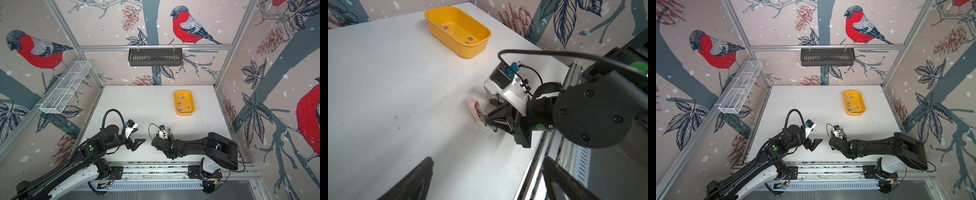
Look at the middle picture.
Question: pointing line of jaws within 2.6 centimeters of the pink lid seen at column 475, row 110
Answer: no

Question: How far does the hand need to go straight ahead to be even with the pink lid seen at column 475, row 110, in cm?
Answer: 16.0 centimeters from the fingertips.

